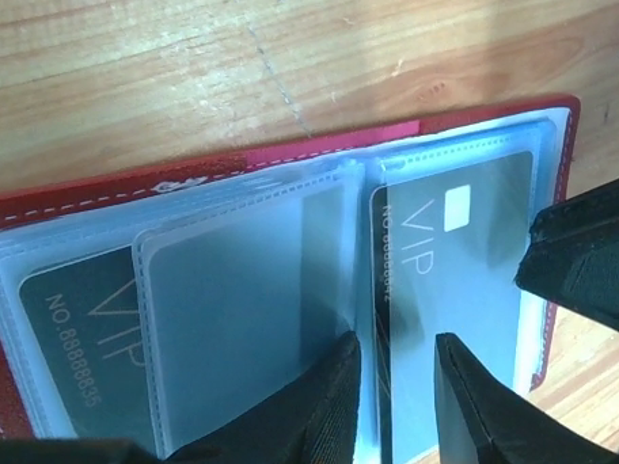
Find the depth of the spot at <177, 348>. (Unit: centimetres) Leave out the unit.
12.9
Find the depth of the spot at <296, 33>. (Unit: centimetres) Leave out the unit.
12.0
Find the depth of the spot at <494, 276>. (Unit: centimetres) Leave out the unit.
17.0
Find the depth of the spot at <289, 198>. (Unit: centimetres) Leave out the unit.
13.1
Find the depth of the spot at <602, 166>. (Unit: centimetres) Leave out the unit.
18.2
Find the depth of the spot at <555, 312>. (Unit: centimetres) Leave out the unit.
19.9
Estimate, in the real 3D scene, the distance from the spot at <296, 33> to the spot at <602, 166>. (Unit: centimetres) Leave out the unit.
11.8
